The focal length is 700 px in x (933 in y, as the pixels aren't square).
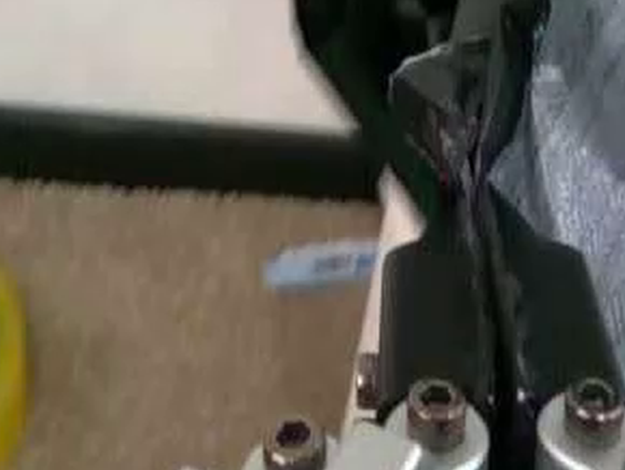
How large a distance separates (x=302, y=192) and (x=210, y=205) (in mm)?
72

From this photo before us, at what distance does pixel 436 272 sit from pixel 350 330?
0.405 m

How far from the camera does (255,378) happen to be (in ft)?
1.585

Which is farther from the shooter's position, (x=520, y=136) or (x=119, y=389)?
(x=119, y=389)

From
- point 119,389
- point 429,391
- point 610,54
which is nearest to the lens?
point 429,391

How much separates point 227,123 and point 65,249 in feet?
0.417

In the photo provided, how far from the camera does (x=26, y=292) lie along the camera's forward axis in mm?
484

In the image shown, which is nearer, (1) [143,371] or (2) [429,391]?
(2) [429,391]

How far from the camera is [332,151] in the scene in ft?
1.797

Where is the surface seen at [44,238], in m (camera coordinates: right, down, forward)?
(-0.179, 0.002, 0.508)

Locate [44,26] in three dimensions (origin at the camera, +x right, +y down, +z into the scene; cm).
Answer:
(-16.5, -9.8, 46.5)

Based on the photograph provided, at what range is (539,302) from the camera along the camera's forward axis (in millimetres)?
102

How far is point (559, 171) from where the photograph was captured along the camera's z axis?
0.425 feet

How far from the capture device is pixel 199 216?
0.539m

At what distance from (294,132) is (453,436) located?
45.6 cm

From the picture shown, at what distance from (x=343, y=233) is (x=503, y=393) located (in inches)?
18.30

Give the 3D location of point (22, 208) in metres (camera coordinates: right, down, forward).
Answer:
(-0.197, -0.014, 0.517)

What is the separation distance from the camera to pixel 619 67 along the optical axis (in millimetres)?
128

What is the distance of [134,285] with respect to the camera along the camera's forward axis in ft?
1.645

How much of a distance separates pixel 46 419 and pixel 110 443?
0.127ft

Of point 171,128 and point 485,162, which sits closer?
point 485,162

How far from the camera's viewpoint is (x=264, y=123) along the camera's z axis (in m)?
0.528

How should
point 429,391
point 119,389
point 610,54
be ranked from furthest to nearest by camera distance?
1. point 119,389
2. point 610,54
3. point 429,391
